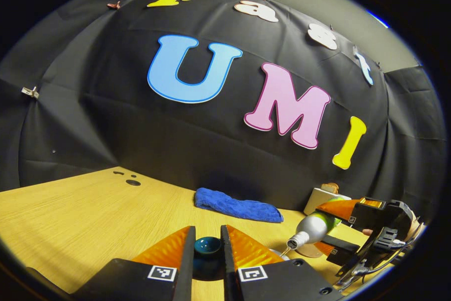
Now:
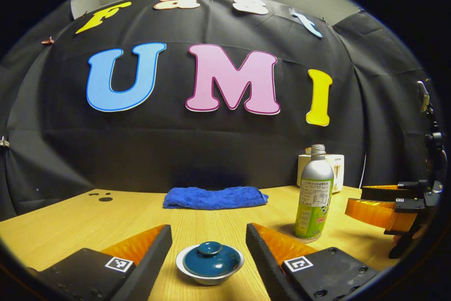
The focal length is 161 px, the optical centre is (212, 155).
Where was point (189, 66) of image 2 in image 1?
[258, 82]
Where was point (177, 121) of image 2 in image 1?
[230, 129]
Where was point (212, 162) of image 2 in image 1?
[245, 175]
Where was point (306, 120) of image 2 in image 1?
[332, 160]
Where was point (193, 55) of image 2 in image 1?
[264, 72]
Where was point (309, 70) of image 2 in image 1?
[352, 117]
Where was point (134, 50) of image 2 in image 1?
[211, 46]
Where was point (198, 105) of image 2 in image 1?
[255, 122]
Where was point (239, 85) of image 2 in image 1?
[293, 115]
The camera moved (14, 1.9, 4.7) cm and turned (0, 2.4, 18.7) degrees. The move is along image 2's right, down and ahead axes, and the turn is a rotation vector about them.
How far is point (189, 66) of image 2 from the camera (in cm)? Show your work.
In image 1: (258, 82)
Lens distortion: too large to triangulate
Estimated depth ≈ 56.6 cm
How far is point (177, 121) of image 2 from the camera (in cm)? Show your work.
In image 1: (230, 129)
Lens distortion: too large to triangulate
Estimated depth ≈ 59.7 cm
